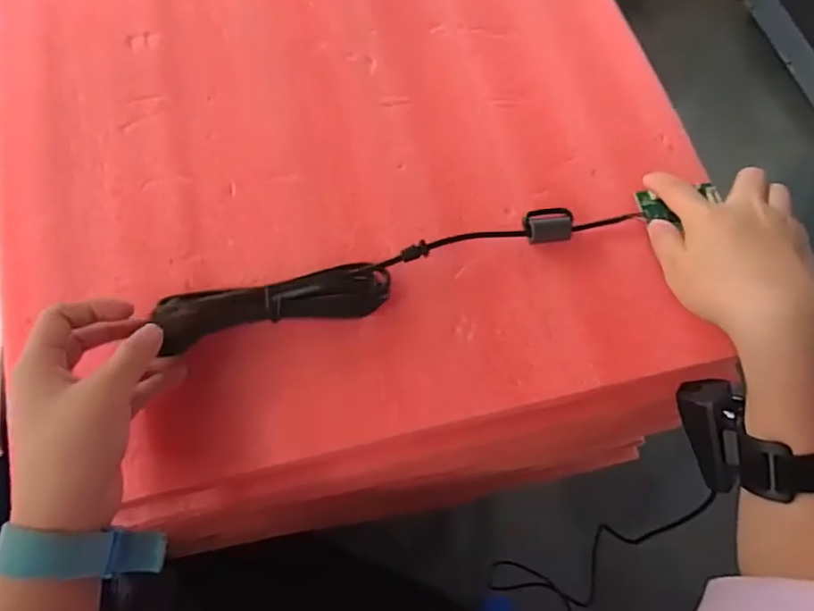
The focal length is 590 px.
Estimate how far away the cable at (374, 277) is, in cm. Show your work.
Edges: (162, 331), (675, 212)
True span ≈ 35.2 cm
Apparent span = √((675 - 162)² + (331 - 212)²) = 527 px
Distance = focal length · true span / apparent span = 590 · 35.2 / 527 = 39.4 cm
